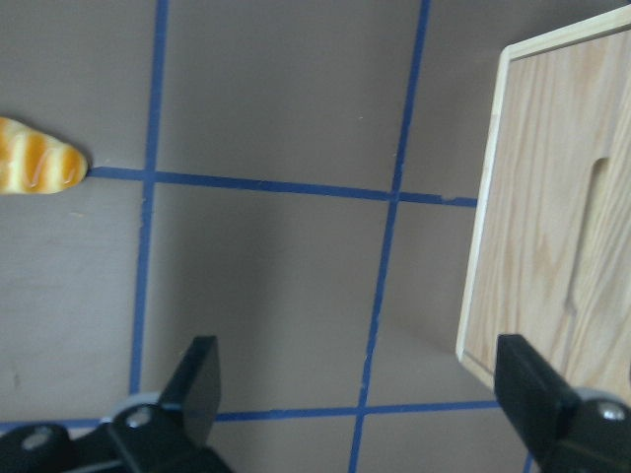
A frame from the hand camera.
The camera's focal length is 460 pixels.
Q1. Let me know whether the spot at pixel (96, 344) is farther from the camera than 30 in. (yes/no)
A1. No.

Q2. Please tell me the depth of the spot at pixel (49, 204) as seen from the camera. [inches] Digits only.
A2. 15.4

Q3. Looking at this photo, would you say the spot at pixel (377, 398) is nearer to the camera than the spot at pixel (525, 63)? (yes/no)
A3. No.

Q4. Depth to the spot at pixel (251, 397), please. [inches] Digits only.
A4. 18.6

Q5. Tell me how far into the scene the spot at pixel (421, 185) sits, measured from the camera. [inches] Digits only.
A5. 18.6

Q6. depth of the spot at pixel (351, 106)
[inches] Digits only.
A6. 17.2

